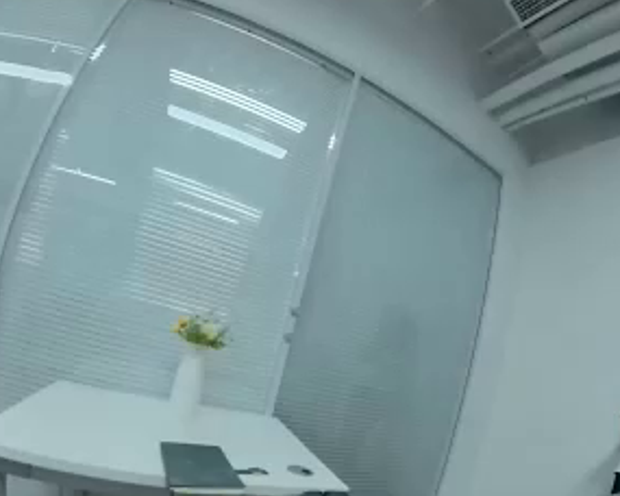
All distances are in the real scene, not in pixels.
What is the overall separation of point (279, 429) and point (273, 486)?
0.45 metres

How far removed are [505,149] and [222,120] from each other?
1.79 metres

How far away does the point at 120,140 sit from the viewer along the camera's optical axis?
3.682 feet

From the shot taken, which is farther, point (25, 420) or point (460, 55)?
point (460, 55)

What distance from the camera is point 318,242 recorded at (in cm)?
135.9

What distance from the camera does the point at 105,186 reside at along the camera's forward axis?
3.522ft

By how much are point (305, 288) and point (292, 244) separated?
0.18m

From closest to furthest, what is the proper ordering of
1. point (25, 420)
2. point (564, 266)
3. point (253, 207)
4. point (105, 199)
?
point (25, 420)
point (105, 199)
point (253, 207)
point (564, 266)

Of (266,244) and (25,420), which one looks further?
(266,244)

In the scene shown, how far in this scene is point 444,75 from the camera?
191.0 centimetres

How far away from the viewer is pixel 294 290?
1271 mm

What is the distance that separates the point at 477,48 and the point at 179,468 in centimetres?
286.7

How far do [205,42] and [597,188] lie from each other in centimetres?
217.7

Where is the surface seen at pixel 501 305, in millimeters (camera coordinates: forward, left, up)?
(1752, -1131, -298)

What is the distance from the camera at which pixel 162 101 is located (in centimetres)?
121.0

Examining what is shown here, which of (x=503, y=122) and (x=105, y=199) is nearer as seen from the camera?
(x=105, y=199)

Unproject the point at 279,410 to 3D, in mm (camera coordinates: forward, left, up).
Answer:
(1153, 122, -619)

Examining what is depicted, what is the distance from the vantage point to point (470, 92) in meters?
1.99

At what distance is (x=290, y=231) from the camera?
4.311 feet

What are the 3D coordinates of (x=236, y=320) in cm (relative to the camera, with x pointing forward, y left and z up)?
(116.0, 27.2, -25.9)

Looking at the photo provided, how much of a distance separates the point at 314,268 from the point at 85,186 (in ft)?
2.94

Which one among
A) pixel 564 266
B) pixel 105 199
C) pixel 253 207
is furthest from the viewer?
pixel 564 266

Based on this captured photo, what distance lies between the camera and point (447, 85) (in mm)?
1894
